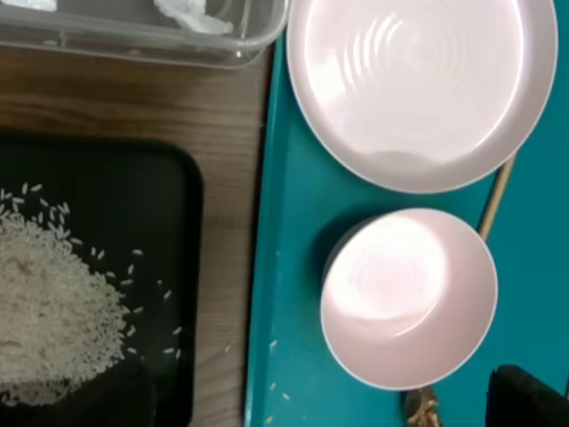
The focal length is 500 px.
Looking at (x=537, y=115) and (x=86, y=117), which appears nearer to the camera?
(x=86, y=117)

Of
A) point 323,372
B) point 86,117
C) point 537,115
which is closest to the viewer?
point 86,117

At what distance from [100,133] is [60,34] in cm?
5.9

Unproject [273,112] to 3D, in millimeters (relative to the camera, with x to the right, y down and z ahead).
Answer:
(-7, -63, 310)

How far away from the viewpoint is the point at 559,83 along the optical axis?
351 mm

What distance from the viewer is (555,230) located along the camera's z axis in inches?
14.67

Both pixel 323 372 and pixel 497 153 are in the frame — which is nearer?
pixel 497 153

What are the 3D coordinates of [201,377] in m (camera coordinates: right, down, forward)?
(-0.057, 0.113, 0.349)

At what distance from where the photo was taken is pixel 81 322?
0.324 meters

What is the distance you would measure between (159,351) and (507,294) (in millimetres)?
260

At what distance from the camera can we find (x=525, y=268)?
0.374 m

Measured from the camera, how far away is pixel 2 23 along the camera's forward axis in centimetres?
28.6

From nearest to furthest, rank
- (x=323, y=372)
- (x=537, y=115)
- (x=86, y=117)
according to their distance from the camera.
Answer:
(x=86, y=117)
(x=537, y=115)
(x=323, y=372)

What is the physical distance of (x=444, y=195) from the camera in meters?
0.352

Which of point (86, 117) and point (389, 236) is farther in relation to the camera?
point (389, 236)

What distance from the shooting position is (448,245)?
13.31 inches

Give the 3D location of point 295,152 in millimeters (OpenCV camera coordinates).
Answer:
(8, -40, 329)

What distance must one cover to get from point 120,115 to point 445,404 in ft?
1.044

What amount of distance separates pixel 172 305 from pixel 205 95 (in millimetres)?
137

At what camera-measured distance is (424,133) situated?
336 millimetres

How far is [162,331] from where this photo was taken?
13.22 inches

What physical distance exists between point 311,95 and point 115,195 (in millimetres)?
136
